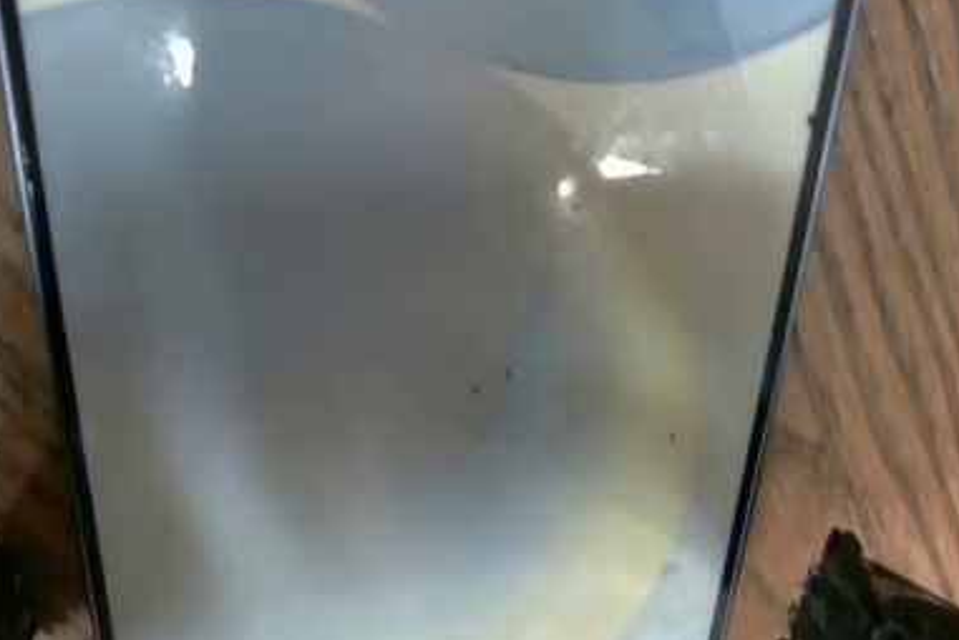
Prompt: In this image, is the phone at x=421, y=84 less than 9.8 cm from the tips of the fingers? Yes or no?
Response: Yes

